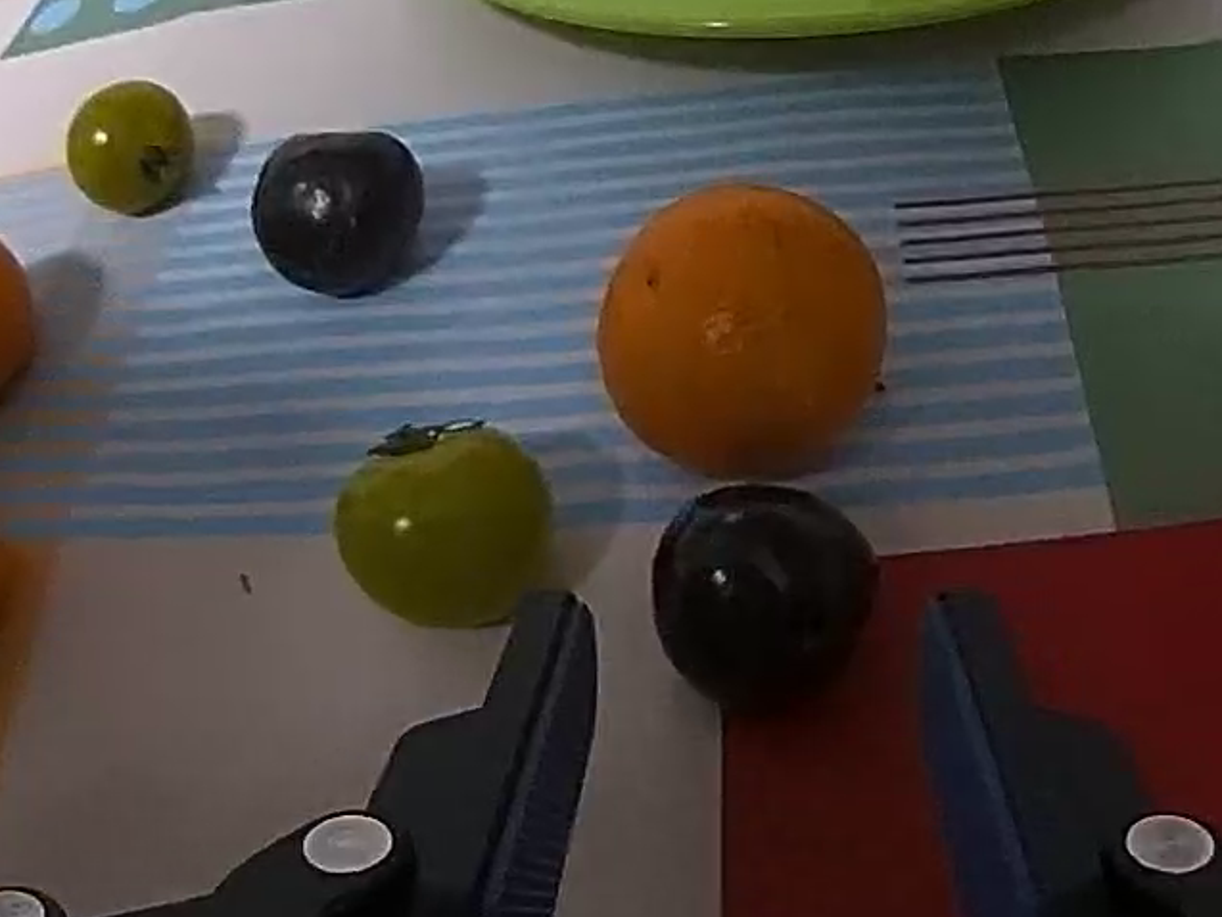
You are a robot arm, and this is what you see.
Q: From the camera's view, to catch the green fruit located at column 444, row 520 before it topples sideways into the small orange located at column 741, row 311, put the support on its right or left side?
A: Right
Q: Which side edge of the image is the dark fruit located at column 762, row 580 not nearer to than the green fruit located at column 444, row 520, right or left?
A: Left
